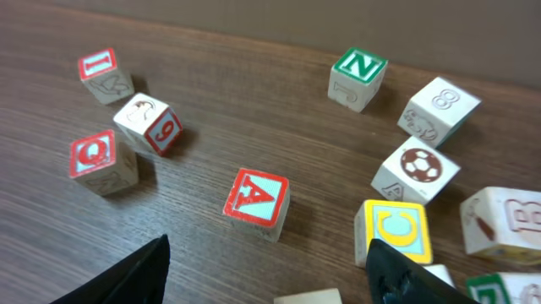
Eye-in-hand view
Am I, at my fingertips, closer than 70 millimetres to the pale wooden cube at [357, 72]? No.
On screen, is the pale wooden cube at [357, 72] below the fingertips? No.
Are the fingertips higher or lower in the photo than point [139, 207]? Lower.
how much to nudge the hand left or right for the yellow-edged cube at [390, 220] 0.060 metres right.
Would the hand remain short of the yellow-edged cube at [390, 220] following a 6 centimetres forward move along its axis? No.
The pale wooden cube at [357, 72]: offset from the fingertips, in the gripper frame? 0.062 metres right, 0.042 metres up, 0.125 metres forward.
